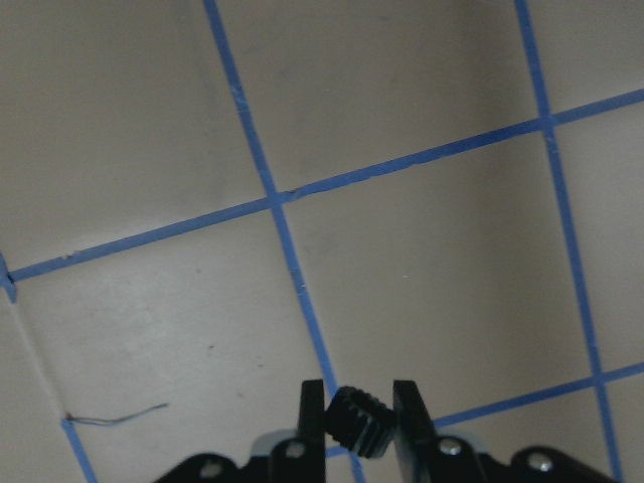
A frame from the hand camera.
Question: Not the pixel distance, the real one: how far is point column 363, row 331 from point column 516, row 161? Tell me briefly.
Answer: The estimated distance from point column 516, row 161 to point column 363, row 331 is 197 mm.

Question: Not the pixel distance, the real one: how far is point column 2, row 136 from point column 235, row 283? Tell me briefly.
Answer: The estimated distance from point column 235, row 283 to point column 2, row 136 is 228 mm.

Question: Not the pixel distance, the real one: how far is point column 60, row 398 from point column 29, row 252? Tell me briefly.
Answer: The estimated distance from point column 29, row 252 to point column 60, row 398 is 139 mm.

